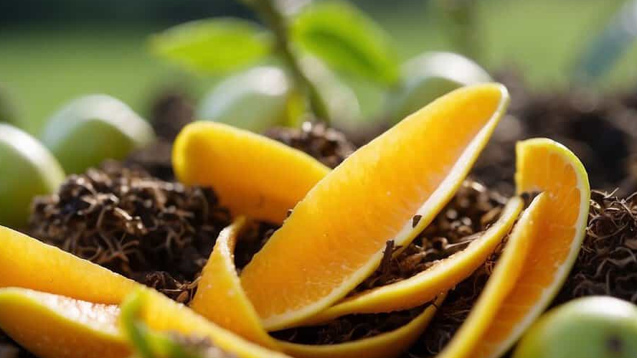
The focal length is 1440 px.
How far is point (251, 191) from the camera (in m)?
0.421
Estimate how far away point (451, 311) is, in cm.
37.6
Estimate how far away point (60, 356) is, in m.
0.362
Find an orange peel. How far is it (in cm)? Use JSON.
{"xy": [486, 318], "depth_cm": 34.5}
